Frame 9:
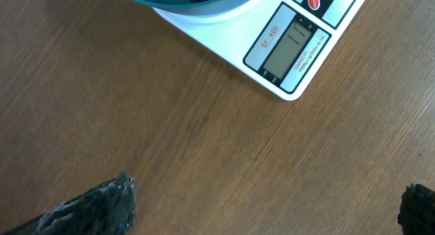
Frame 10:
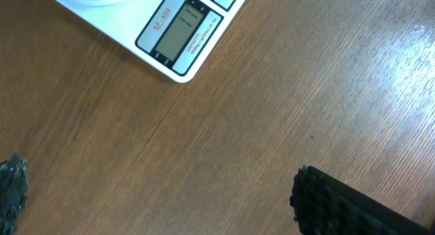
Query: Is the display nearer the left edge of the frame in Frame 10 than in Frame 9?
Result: yes
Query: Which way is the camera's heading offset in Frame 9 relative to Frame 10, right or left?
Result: left
